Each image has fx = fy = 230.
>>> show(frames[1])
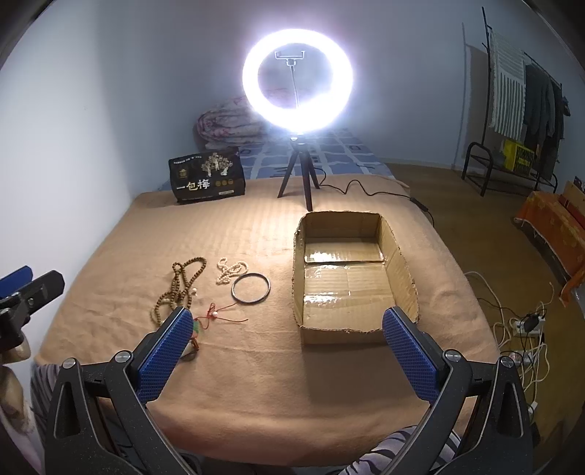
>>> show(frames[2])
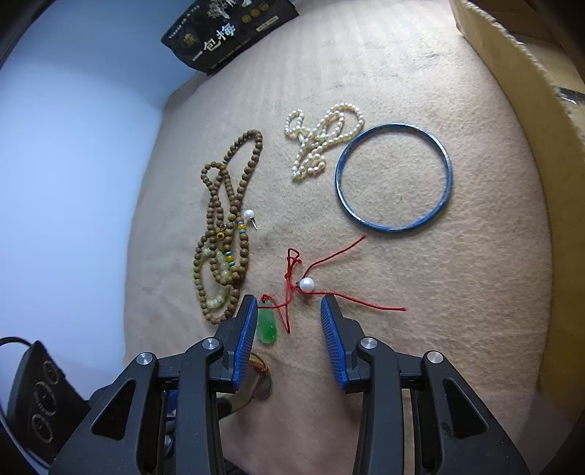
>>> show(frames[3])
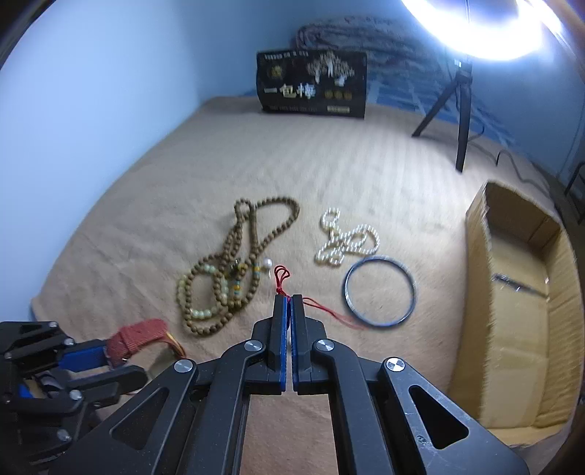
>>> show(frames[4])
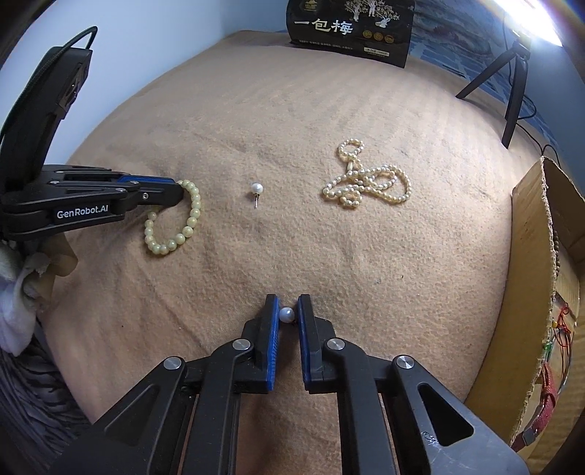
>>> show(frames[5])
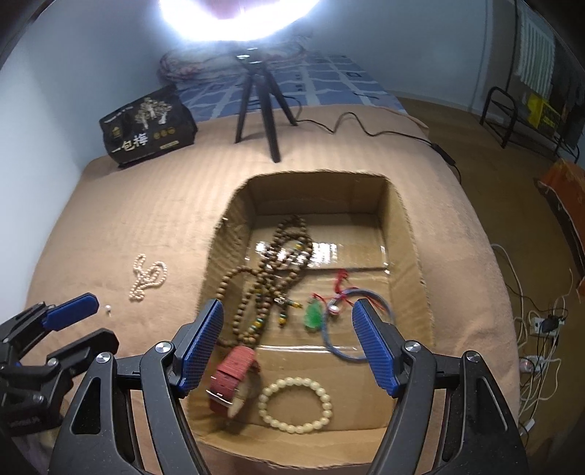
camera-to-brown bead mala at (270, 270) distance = 22.3 centimetres.
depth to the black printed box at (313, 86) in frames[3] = 38.0 centimetres.
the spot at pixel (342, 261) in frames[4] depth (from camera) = 13.1 centimetres.
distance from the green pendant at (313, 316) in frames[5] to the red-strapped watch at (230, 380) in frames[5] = 10.1 centimetres.
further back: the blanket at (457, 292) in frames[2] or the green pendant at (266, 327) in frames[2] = The green pendant.
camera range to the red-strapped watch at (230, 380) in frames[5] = 13.0 centimetres.
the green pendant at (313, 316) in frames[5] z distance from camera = 20.4 centimetres.
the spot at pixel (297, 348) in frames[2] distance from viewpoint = 12.9 centimetres.
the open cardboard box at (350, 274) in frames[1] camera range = 39.2 centimetres.
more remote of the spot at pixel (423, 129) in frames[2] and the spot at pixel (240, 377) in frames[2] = The spot at pixel (423, 129) in frames[2].
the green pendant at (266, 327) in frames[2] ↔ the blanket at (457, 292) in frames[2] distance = 12.0 centimetres.
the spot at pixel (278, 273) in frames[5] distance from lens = 23.4 centimetres.
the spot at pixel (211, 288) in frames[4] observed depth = 13.1 centimetres.
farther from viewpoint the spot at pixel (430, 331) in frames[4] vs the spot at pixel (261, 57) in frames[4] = The spot at pixel (261, 57) in frames[4].
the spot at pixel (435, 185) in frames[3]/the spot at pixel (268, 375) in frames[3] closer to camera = The spot at pixel (268, 375) in frames[3].
